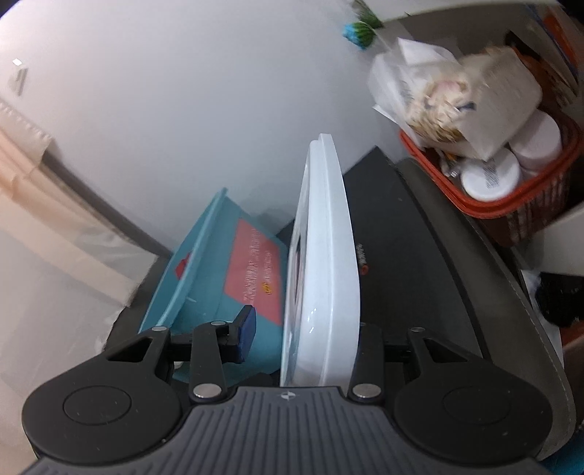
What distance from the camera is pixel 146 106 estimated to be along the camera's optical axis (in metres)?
0.389

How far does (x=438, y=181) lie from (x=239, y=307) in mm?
226

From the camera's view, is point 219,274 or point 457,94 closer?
point 457,94

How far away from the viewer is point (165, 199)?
0.516 metres

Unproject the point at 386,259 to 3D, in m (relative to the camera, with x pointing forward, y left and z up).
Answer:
(0.273, -0.102, -0.010)

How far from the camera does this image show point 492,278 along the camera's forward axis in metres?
0.209

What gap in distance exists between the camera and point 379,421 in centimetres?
4.7

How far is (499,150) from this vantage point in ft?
0.496

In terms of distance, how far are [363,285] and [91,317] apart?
42.3 centimetres

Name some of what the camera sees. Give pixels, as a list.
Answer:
- white lid [325, 255]

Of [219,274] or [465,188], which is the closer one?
[465,188]

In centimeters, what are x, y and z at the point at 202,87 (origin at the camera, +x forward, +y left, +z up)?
(37.2, 13.8, 26.2)

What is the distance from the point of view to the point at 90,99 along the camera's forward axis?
1.208 feet

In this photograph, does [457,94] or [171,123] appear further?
[171,123]

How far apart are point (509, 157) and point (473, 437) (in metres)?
0.195

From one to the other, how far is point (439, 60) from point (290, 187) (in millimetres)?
374

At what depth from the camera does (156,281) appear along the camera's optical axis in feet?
1.592

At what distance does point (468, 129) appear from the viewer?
0.444ft
